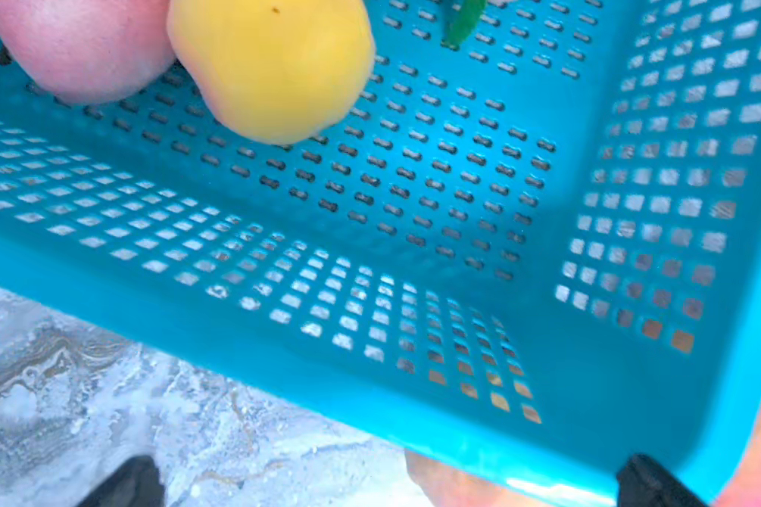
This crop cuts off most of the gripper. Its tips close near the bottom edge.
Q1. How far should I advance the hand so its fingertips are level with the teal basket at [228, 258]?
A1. 3.7 inches

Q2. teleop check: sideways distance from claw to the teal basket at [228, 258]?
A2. 2.4 inches to the left

